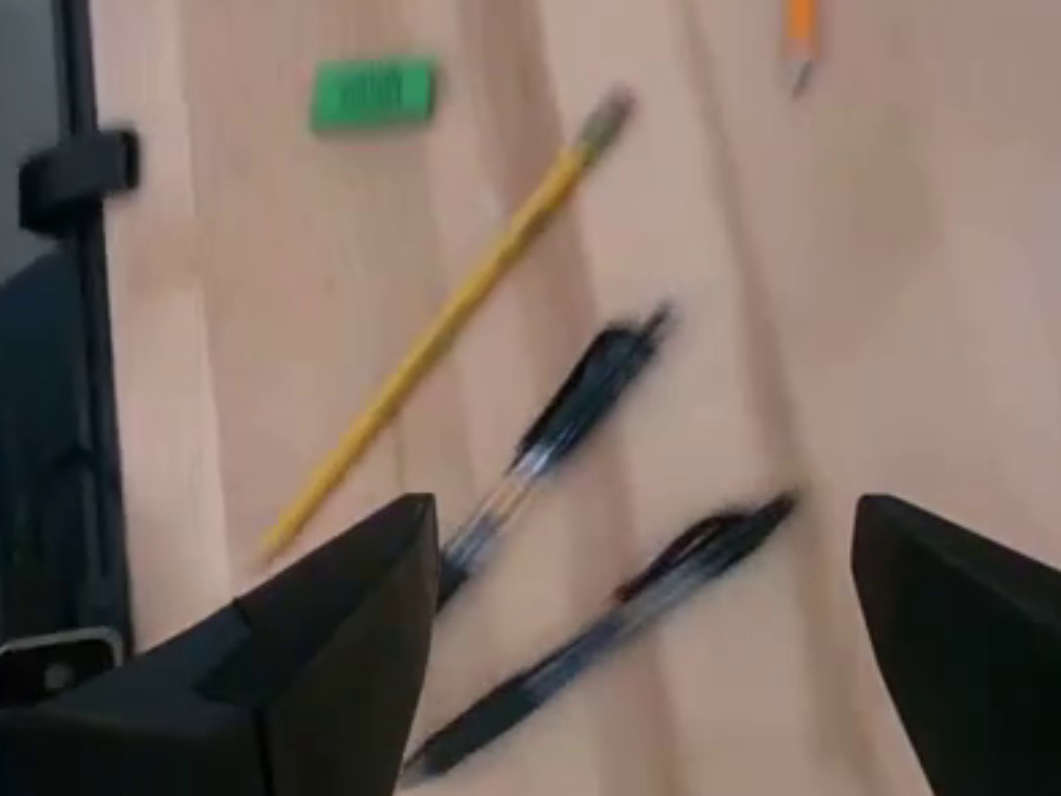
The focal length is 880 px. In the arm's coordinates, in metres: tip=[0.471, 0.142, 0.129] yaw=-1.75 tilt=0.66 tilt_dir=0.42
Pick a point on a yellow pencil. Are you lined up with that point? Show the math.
Yellow pencil: at (447, 334)
Where the gripper would land if lowered vertically: (796, 527)
Offset right in the picture ≈ -0.101 m
Offset up in the picture ≈ 0.058 m
Picture right, in the arm's axes = (cos(yaw), sin(yaw)) = (cos(-1.75), sin(-1.75)) = (-0.178, -0.984)
Picture up, in the arm's axes = (-sin(yaw), cos(yaw)) = (0.984, -0.178)
Move = offset right · picture right + offset up · picture up = -0.101 · (-0.178, -0.984) + 0.058 · (0.984, -0.178) = (0.075, 0.089) m
New position = tip + move = (0.471, 0.142) + (0.075, 0.089) = (0.546, 0.231) m
Distance to move = √(0.075² + 0.089²) = 0.116 m
Lined up (within 0.02 m)? 0.116 ≥ 0.02, so no
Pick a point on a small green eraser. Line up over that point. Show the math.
Small green eraser: at (372, 93)
Where the gripper would land if lowered vertically: (796, 527)
Offset right in the picture ≈ -0.128 m
Offset up in the picture ≈ 0.138 m
Picture right, in the arm's axes = (cos(yaw), sin(yaw)) = (cos(-1.75), sin(-1.75)) = (-0.178, -0.984)
Picture up, in the arm's axes = (-sin(yaw), cos(yaw)) = (0.984, -0.178)
Move = offset right · picture right + offset up · picture up = -0.128 · (-0.178, -0.984) + 0.138 · (0.984, -0.178) = (0.159, 0.101) m
New position = tip + move = (0.471, 0.142) + (0.159, 0.101) = (0.630, 0.243) m
Distance to move = √(0.159² + 0.101²) = 0.188 m
Lined up already (within 0.02 m)? 0.188 ≥ 0.02, so no
